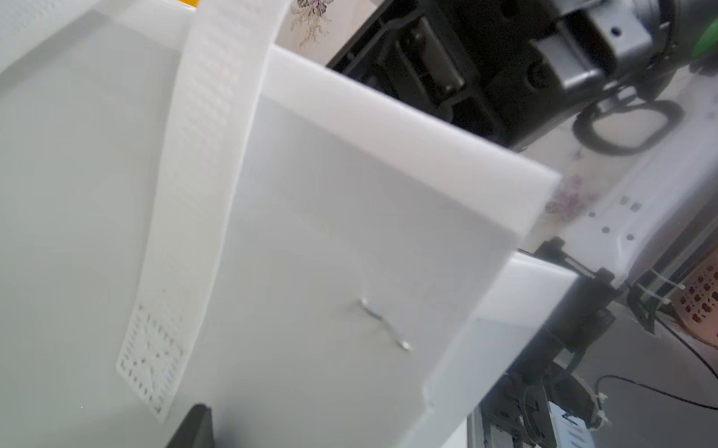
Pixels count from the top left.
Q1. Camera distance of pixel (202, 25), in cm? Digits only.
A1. 6.6

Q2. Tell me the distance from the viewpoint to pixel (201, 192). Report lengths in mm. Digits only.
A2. 72

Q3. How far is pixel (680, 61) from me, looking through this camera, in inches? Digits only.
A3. 7.1

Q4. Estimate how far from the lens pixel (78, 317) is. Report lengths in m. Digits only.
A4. 0.096

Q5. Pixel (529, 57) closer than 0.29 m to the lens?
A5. Yes

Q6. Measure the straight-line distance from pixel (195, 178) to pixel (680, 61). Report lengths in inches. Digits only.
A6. 7.8

